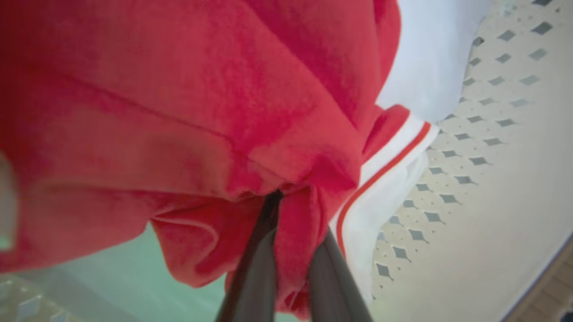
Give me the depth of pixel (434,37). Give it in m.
0.213
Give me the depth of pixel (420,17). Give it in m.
0.199
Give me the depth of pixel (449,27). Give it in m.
0.215
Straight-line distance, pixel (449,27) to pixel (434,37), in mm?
22
